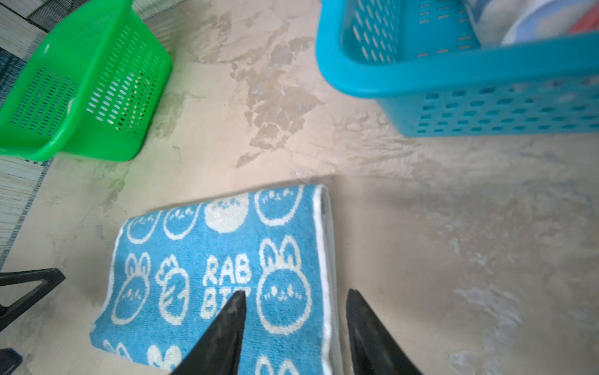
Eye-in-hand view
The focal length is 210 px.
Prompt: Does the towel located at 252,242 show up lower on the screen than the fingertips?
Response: No

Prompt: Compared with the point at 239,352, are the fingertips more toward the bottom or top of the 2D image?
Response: Top

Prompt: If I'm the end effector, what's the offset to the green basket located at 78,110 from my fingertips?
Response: Left: 0.250 metres, up: 0.050 metres and forward: 0.195 metres

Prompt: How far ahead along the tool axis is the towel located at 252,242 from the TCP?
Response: Approx. 0.084 metres

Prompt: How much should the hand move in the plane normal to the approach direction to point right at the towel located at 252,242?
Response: Left: 0.037 metres and down: 0.040 metres

